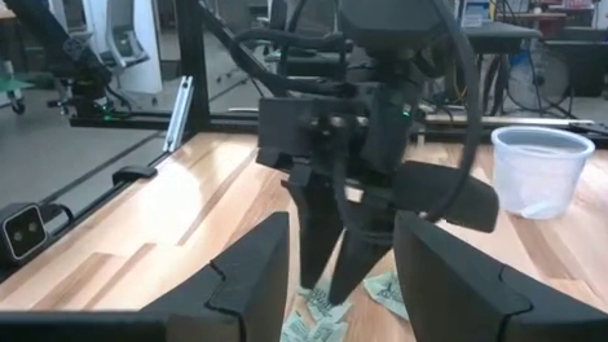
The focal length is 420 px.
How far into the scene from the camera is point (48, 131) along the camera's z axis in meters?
3.596

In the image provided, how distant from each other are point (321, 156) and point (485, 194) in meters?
0.100

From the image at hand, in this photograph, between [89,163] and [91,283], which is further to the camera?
[89,163]

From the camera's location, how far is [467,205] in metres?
0.234

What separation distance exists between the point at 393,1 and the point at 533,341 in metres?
0.202

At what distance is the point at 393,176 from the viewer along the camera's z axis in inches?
10.53

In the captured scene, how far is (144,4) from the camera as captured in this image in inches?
144.04

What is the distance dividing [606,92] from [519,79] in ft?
3.985

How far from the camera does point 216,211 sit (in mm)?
518

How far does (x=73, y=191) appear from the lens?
8.464 ft

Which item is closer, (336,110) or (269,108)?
(336,110)

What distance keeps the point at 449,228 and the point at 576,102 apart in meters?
3.783

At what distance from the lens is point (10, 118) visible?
156.93 inches

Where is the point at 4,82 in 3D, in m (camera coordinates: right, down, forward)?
(-2.508, -0.742, 3.445)

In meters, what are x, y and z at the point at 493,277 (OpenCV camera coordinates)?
(0.032, 0.018, 0.071)

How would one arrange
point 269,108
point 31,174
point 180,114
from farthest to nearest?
1. point 31,174
2. point 180,114
3. point 269,108

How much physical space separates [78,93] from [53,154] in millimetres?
2629

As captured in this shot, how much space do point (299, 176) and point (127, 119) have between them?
25.64 inches

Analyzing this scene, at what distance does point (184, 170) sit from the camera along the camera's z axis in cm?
64.4

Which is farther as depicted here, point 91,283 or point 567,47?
point 567,47

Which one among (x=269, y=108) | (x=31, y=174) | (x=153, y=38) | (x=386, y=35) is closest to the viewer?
(x=386, y=35)

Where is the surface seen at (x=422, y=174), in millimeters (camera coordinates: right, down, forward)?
(69, 2, 247)

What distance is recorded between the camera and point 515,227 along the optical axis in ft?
1.579
